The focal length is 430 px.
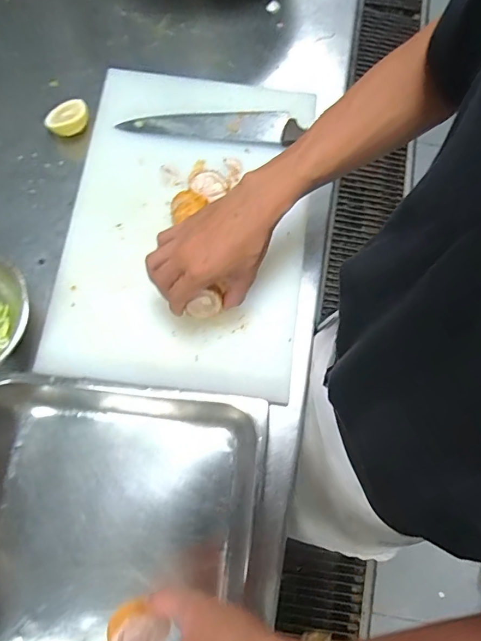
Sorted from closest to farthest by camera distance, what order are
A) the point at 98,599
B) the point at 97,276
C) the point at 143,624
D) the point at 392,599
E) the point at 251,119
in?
the point at 143,624 → the point at 98,599 → the point at 97,276 → the point at 251,119 → the point at 392,599

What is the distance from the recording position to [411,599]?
1.241 metres

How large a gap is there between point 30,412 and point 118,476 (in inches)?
5.00

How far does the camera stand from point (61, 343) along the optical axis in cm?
54.8

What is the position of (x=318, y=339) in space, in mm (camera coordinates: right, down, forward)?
(97, 24, 532)

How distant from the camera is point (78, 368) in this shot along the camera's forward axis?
0.537m

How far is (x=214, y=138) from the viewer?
2.079ft

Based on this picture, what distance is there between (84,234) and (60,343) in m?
0.142

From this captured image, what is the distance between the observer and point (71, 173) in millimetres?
634

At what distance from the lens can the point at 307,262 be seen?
0.589 m

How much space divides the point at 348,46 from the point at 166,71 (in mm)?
295

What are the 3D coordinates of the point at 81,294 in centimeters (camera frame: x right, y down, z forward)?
(-20.3, -3.2, 57.1)

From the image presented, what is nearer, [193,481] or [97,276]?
[193,481]

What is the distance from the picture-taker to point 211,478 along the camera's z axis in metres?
0.496

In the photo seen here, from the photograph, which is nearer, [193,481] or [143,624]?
[143,624]

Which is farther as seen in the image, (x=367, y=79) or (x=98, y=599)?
(x=98, y=599)

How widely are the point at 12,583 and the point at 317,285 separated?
19.97 inches

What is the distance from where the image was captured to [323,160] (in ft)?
1.383

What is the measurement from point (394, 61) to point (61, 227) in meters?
0.447

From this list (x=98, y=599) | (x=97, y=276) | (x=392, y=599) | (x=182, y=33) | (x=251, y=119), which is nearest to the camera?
(x=98, y=599)

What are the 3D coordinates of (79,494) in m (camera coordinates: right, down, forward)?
(-0.188, 0.204, 0.504)

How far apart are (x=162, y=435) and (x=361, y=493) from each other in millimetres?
236

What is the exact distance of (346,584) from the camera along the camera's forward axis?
1292 mm
